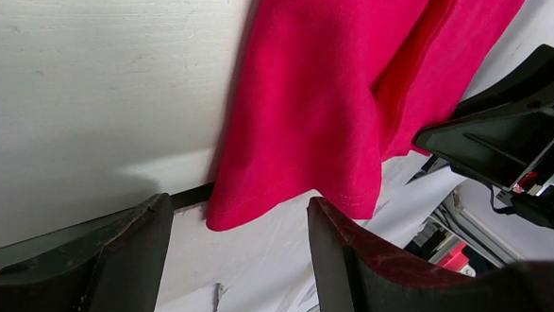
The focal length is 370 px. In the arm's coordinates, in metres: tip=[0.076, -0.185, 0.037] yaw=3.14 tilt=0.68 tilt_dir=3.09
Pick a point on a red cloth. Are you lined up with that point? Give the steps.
Red cloth: pixel (377, 26)
Spot straight below the gripper: (205, 166)
Offset right in the picture ≈ 0.086 m
Offset up in the picture ≈ 0.037 m
Picture right, in the arm's axes = (cos(yaw), sin(yaw)) = (cos(3.14), sin(3.14)) = (-1.000, 0.002)
Picture up, in the arm's axes = (-sin(yaw), cos(yaw)) = (-0.002, -1.000)
Move = offset right × picture right + offset up × picture up = 0.086 × (-1.000, 0.002) + 0.037 × (-0.002, -1.000) = (-0.086, -0.037) m
Target = tip + move = (0.076, -0.185) + (-0.086, -0.037) = (-0.010, -0.222) m
Distance to move = √((-0.086)² + (-0.037)²) = 0.094 m
Lined up (within 0.02 m)? 0.094 ≥ 0.02, so no
